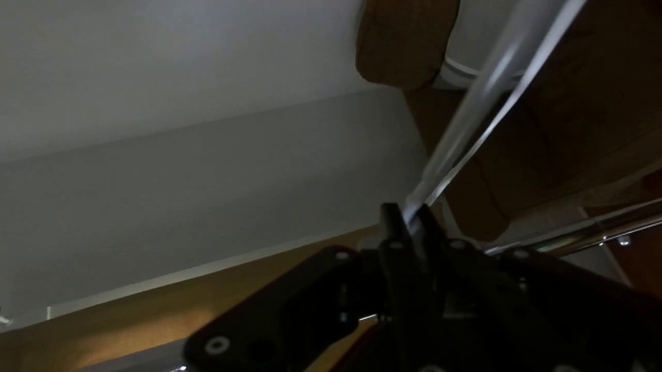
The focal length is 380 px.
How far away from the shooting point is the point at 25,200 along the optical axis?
4.948 ft

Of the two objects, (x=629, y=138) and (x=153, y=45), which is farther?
(x=153, y=45)

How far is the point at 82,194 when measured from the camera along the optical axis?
152.9 cm

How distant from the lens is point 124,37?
1.280 meters

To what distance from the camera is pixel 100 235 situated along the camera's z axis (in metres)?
1.465

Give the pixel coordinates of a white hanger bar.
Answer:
[487, 103]

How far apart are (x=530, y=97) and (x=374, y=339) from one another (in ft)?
4.404

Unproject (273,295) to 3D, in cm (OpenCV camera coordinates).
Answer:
(-1.5, 3.0, 10.3)

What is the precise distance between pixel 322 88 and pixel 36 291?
1.349 m

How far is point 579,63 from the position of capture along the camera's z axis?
1.026 m

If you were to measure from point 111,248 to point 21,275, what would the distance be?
32.0 centimetres

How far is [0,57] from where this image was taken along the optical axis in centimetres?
122.0

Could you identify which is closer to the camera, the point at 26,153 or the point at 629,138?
the point at 629,138

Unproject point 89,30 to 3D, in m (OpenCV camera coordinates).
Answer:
(-0.774, -0.498, 1.231)

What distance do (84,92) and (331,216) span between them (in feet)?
3.349

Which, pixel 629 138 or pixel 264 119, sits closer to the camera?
pixel 629 138

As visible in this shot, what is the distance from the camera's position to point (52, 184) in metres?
1.539

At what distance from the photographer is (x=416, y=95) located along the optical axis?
145.6 centimetres
